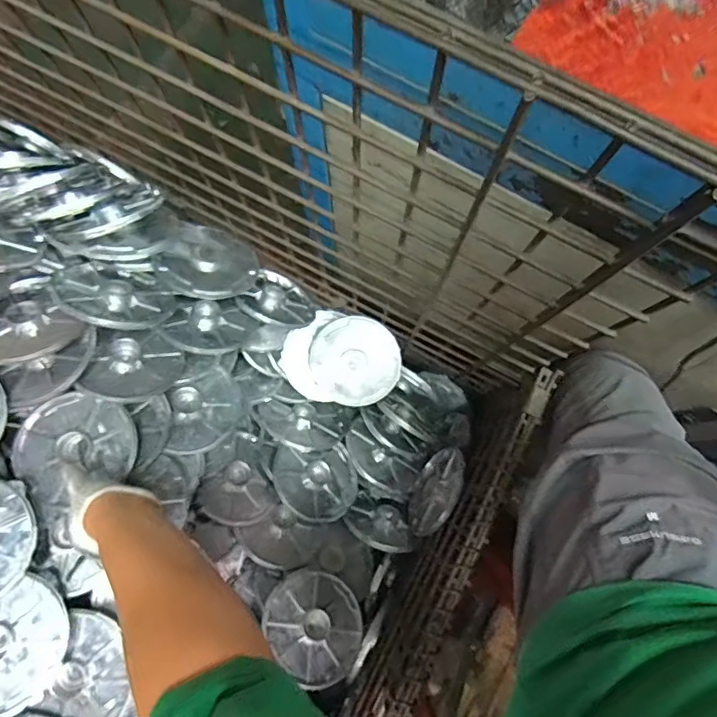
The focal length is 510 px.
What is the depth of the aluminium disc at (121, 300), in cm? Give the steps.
Edge pixels: (51, 281), (174, 312)
True span ≈ 16.0 cm
Apparent span = √((174 − 51)² + (312 − 281)²) = 127 px
Distance = focal length × true span ÷ apparent span = 510 × 16.0 ÷ 127 = 64.3 cm
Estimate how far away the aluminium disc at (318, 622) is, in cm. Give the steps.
Edge pixels: (310, 569), (310, 691)
True span ≈ 16.6 cm
Apparent span = 691 − 569 = 122 px
Distance = focal length × true span ÷ apparent span = 510 × 16.6 ÷ 122 = 69.4 cm
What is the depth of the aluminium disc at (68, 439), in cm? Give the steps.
Edge pixels: (15, 475), (129, 415)
True span ≈ 15.6 cm
Apparent span = √((129 − 15)² + (475 − 415)²) = 129 px
Distance = focal length × true span ÷ apparent span = 510 × 15.6 ÷ 129 = 61.7 cm
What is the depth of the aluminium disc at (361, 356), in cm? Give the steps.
Edge pixels: (308, 361), (402, 361)
True span ≈ 14.7 cm
Apparent span = 402 − 308 = 94 px
Distance = focal length × true span ÷ apparent span = 510 × 14.7 ÷ 94 = 79.8 cm
